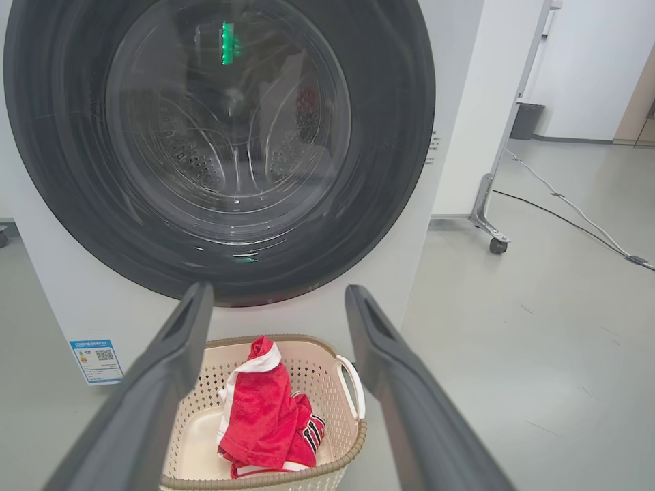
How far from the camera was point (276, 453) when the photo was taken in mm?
424

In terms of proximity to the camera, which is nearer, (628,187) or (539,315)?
(539,315)

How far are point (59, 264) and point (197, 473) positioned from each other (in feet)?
1.196

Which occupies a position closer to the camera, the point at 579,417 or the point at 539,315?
the point at 579,417

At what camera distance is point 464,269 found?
1.102 m

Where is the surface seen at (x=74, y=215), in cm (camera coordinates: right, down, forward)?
(-30.5, -3.7, 36.9)

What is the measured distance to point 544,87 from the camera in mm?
3115

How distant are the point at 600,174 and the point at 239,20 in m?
2.751

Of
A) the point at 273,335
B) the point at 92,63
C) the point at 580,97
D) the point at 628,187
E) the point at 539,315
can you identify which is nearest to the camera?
the point at 92,63

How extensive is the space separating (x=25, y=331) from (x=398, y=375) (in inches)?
36.24

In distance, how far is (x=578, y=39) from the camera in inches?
116.09

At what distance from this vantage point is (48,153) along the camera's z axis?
1.083ft

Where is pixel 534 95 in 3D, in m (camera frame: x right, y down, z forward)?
(1.779, -1.288, 3.134)

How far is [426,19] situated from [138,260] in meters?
0.452

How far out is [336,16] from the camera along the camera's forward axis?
34.8 cm

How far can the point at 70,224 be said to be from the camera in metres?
0.371

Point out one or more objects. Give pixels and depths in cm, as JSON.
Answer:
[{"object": "door", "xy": [219, 136], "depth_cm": 43.2}]

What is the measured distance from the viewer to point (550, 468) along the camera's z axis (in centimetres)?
54.8
